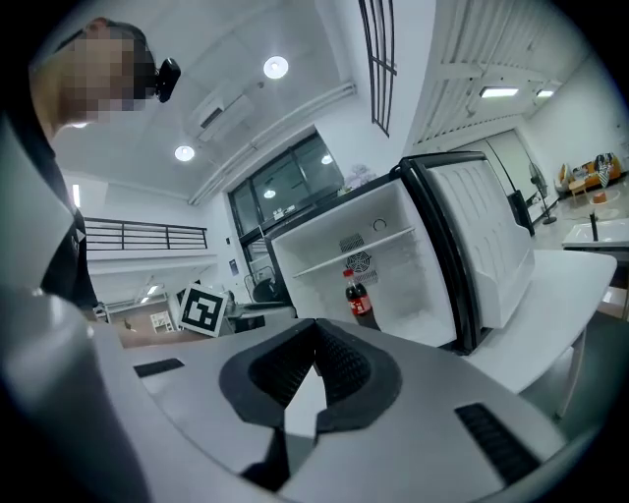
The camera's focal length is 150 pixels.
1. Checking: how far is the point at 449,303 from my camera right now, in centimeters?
26.5 centimeters
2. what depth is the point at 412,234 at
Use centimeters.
35.4 centimeters
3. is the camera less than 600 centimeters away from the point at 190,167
yes
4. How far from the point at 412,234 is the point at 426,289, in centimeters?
20.0 centimeters
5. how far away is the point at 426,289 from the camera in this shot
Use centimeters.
40.2 centimeters
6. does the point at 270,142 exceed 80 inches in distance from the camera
yes
